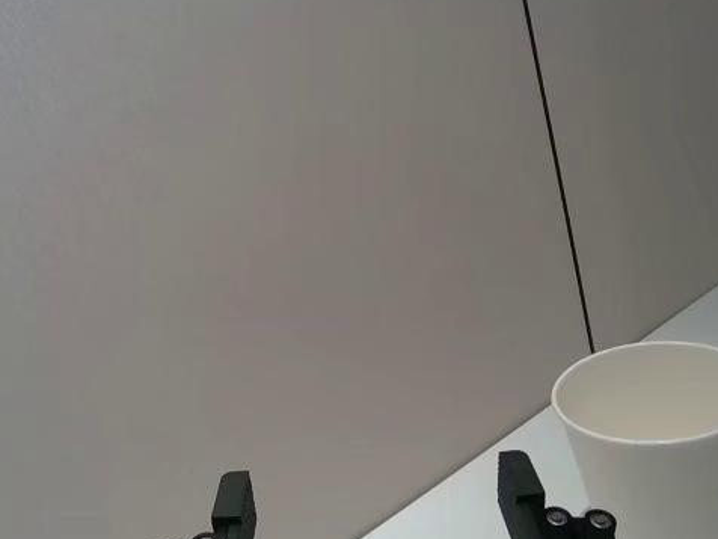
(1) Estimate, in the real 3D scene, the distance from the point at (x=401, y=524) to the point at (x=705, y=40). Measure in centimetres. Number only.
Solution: 49.1
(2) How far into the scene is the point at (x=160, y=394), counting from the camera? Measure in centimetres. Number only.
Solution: 31.1
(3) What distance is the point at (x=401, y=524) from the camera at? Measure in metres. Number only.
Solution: 0.387
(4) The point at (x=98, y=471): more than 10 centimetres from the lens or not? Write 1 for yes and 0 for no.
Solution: 1
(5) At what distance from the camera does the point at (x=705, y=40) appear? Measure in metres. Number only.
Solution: 0.537
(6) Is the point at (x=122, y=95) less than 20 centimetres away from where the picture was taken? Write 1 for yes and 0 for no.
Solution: 0
